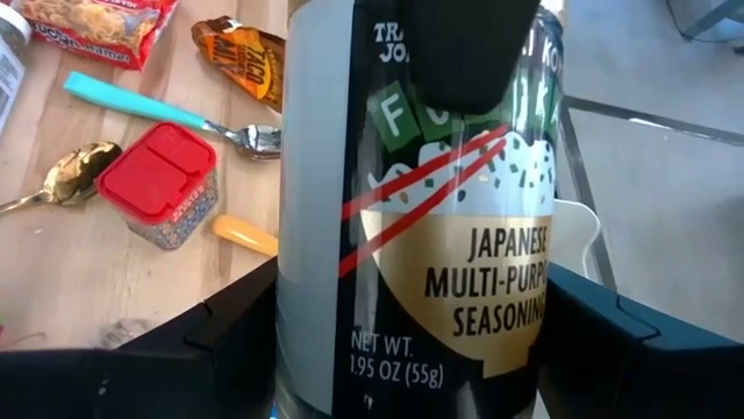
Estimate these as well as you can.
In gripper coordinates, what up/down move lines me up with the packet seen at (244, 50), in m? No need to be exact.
0.07 metres up.

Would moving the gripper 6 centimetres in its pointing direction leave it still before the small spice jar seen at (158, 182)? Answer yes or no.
Yes.

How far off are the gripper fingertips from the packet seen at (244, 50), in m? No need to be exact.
~0.31 metres.

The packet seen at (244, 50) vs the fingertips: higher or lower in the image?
Higher.

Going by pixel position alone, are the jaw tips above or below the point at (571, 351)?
Above.

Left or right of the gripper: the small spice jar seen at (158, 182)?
Left.

